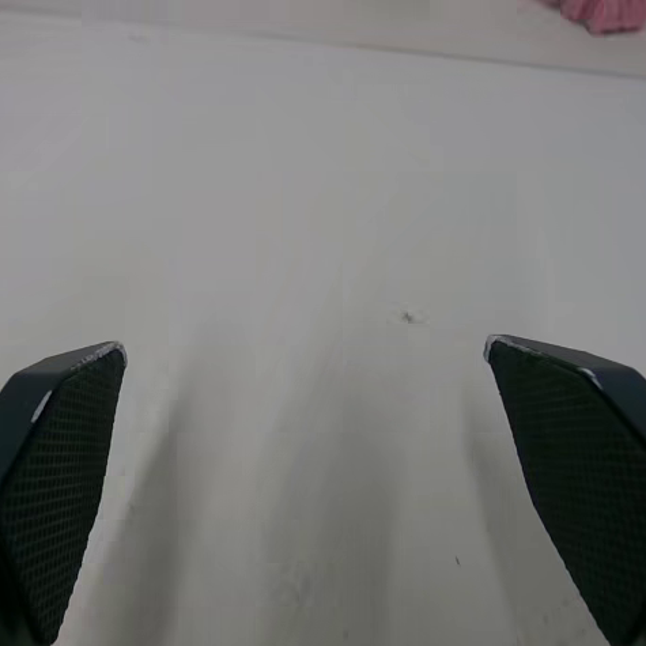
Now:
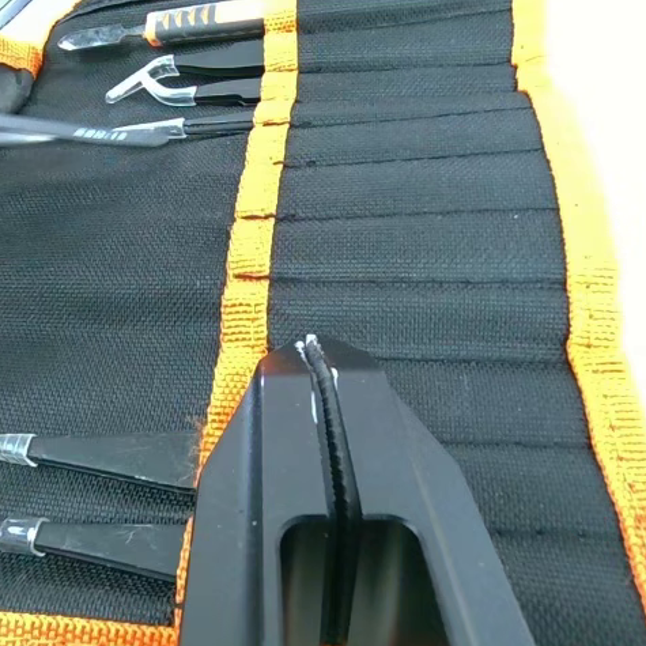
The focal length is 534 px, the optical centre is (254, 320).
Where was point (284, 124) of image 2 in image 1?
out of view
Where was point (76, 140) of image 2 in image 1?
out of view
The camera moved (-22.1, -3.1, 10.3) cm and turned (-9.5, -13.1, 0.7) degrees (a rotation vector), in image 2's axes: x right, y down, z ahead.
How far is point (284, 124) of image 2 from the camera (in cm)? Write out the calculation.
Match in image 1: out of view, so can't triangulate
Depth by eye: about 14.3 cm
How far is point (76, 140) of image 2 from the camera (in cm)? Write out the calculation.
Match in image 1: out of view, so can't triangulate
Depth by eye: about 16.2 cm
